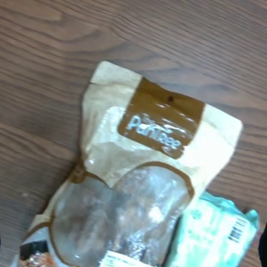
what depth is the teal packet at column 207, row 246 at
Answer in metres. About 0.27 m.
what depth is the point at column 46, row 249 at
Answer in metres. About 0.25 m.
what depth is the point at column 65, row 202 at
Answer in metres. About 0.25 m.
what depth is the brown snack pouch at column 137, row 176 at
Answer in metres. About 0.25 m.
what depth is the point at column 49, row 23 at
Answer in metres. About 0.26 m.
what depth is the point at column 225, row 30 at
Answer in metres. About 0.29 m.
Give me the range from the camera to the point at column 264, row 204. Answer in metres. The depth is 0.30 m.
